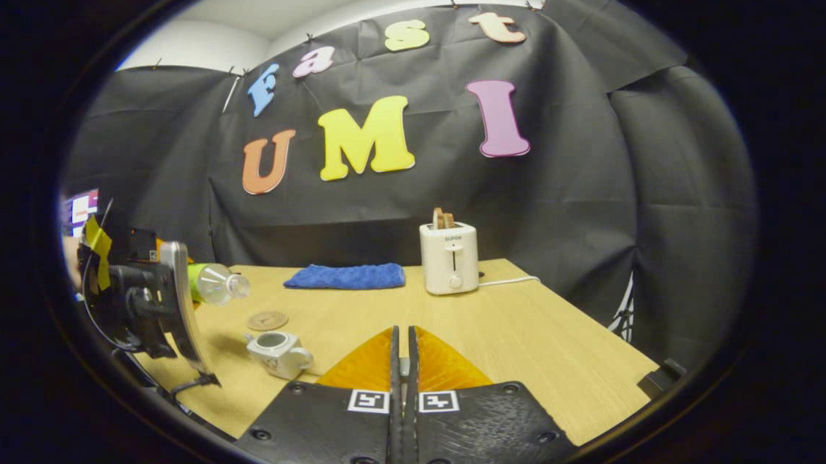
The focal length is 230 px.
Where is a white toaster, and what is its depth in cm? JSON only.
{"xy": [449, 244], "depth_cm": 49.3}
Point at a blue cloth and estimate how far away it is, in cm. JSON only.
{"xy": [364, 277], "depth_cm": 64.9}
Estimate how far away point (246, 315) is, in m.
0.40
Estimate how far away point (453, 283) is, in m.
0.49
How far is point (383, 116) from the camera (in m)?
0.75
